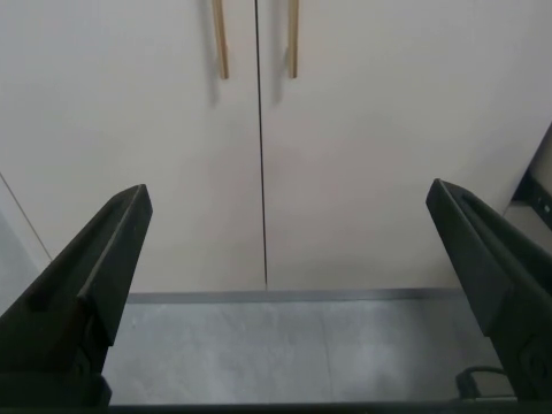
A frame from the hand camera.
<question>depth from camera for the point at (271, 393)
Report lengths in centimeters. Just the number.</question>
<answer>68.0</answer>
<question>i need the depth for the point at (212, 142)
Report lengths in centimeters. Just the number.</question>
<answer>46.1</answer>
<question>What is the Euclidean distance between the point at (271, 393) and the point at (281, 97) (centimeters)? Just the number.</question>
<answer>52.8</answer>
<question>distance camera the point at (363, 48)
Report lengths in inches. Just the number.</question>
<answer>15.6</answer>
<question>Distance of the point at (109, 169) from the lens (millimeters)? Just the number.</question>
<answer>481</answer>
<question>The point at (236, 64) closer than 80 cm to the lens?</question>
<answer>yep</answer>
